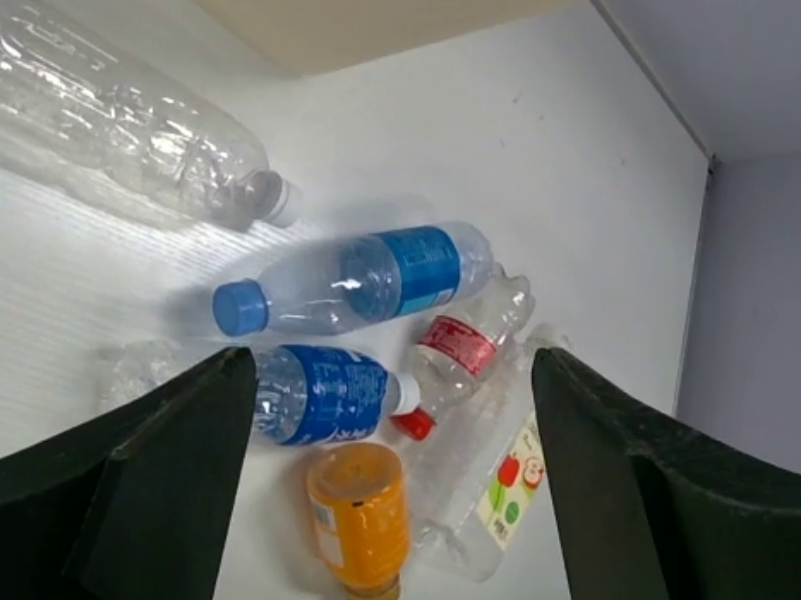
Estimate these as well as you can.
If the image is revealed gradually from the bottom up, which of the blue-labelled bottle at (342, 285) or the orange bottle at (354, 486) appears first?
the orange bottle

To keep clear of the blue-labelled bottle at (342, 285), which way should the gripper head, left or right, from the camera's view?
right

